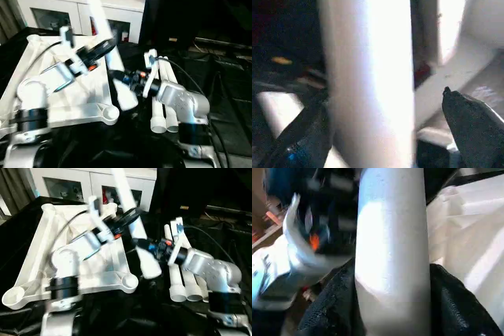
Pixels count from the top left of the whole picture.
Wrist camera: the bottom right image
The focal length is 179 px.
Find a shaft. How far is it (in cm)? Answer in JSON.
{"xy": [392, 254], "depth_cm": 8.1}
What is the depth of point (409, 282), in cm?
7.9
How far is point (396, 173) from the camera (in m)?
0.092
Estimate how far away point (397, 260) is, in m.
0.080
